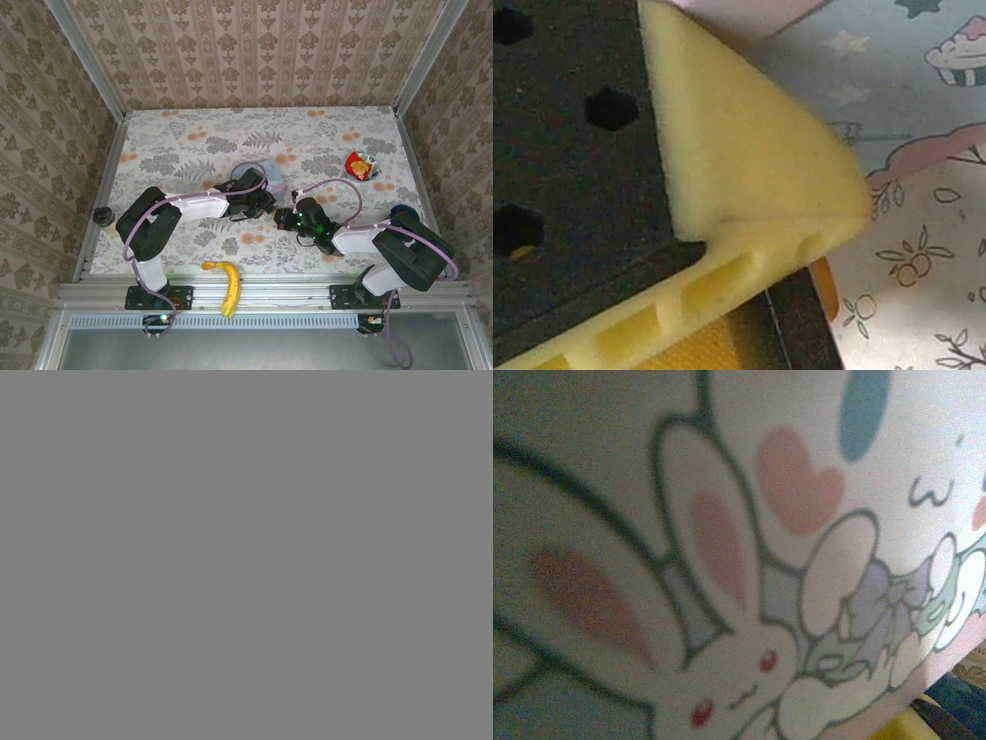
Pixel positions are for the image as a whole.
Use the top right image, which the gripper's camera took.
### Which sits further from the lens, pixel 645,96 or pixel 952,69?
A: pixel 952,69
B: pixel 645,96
A

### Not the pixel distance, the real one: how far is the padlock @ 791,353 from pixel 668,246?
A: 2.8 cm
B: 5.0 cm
A

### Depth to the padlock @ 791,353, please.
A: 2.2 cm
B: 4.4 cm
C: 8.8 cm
C

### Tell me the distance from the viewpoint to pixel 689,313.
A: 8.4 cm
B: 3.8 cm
A

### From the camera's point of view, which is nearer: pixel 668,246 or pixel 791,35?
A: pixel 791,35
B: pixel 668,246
B

